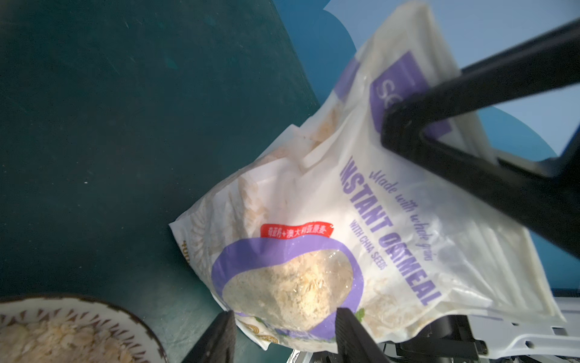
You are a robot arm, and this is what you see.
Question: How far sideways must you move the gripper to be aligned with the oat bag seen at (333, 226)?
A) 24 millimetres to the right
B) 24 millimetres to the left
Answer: A

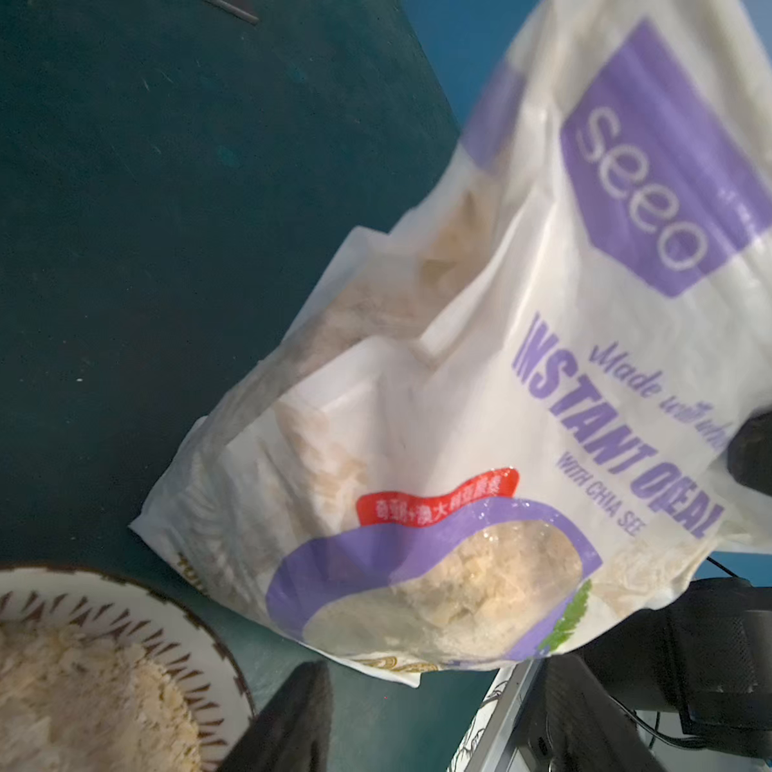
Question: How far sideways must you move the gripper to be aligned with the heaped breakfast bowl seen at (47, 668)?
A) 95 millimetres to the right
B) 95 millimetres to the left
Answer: B

